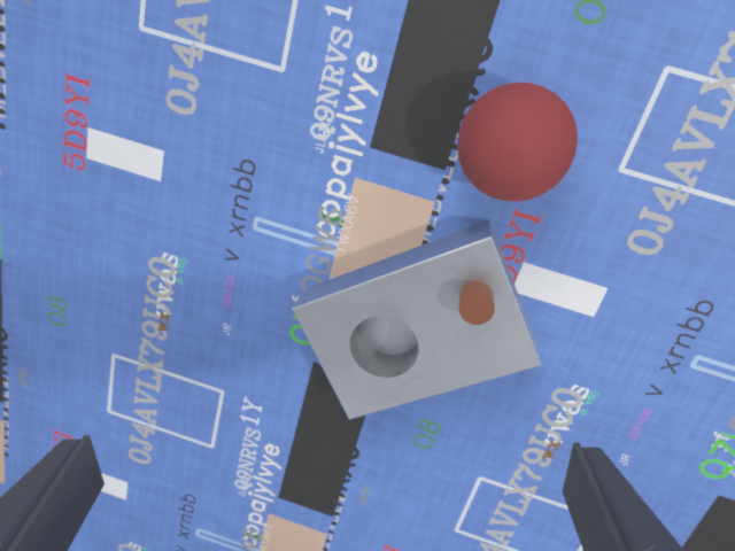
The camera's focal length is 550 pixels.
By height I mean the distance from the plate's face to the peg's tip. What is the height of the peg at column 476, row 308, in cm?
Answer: Around 1 centimeter
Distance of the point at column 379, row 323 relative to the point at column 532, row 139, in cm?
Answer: Around 9 centimeters
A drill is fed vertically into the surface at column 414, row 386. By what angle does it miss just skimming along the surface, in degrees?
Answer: Around 90°
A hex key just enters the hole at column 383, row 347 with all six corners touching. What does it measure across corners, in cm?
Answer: Around 2 centimeters
